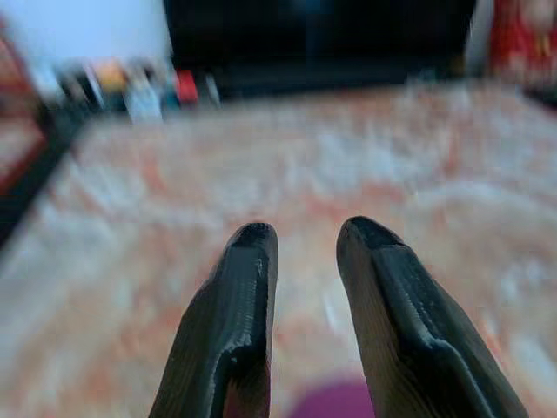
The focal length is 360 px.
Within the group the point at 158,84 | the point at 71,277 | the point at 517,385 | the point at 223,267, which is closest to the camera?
the point at 223,267

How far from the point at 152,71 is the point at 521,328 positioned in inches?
49.27

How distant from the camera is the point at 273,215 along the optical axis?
16.49 inches

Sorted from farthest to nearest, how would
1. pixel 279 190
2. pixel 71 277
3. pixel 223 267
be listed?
pixel 279 190 → pixel 71 277 → pixel 223 267

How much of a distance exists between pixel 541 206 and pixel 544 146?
161 mm

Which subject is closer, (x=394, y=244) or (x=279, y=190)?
(x=394, y=244)

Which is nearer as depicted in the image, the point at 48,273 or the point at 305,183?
the point at 48,273

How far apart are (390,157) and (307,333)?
1.031ft

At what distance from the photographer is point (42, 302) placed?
1.105 feet

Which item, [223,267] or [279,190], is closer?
[223,267]

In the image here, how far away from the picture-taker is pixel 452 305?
63 mm

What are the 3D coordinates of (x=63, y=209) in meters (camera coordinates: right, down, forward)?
(-0.277, -0.001, 0.453)

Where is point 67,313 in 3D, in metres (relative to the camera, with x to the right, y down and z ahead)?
(-0.195, 0.096, 0.324)

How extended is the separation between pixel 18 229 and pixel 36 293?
0.409 ft

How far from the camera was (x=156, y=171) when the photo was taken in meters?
0.514

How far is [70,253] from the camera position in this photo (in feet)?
1.271

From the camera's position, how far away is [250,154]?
1.761ft

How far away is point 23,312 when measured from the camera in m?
0.329

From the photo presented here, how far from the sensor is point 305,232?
394mm

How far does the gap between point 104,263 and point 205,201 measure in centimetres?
13.7

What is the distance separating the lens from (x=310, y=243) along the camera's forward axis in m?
0.379

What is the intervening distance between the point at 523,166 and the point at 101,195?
577 mm

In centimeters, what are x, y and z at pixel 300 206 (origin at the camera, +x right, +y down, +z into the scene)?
(2.8, -0.4, 43.0)
